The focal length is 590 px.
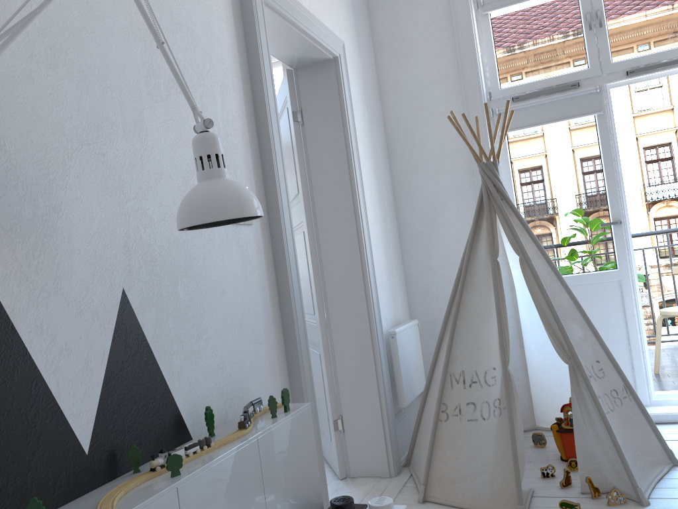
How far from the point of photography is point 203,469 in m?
1.28

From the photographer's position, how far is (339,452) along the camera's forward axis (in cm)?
291

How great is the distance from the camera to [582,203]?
3.36 metres

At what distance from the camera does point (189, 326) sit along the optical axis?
5.20 feet

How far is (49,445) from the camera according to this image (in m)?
1.14

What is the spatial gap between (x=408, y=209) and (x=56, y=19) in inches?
100

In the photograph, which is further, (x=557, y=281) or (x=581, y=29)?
(x=581, y=29)

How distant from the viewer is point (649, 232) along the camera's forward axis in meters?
5.06

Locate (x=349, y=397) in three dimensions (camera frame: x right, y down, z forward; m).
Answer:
(0.05, 0.68, 2.89)

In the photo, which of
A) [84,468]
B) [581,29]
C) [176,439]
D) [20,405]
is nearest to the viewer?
[20,405]

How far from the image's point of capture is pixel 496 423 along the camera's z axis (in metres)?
2.43

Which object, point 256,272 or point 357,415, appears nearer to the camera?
point 256,272

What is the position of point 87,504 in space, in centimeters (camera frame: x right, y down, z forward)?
(-49, 47, 114)

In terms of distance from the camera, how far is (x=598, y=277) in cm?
332

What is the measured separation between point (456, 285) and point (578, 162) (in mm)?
1167

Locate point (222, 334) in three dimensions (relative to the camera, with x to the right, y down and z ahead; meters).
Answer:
(-0.34, 0.22, 1.73)

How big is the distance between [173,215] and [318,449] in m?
1.02

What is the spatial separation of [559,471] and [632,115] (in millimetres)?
24026

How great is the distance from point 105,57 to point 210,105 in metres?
0.44

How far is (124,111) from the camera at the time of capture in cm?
146

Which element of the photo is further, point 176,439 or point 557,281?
point 557,281

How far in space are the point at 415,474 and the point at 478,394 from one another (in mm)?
566

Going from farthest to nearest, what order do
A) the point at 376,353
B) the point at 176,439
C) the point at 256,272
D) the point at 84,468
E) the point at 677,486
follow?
the point at 376,353
the point at 677,486
the point at 256,272
the point at 176,439
the point at 84,468
